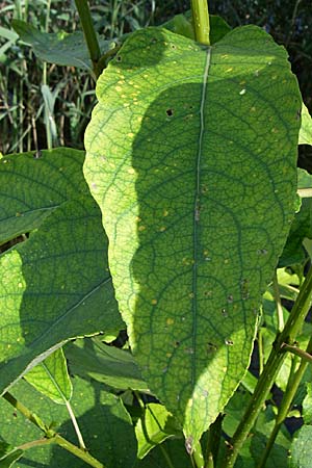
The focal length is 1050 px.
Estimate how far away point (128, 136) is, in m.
0.455
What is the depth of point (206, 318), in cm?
42.4
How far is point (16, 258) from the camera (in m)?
0.513
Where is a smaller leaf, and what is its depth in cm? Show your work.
Location: (59, 45)
Endpoints: (13, 26), (103, 53)
Size in pixels = √((103 - 13)² + (53 - 26)²) = 94 px
True size ≈ 6.0 cm
Distance from the camera = focal length × true size / size in pixels = 1050 × 6.0 / 94 = 67.0 cm
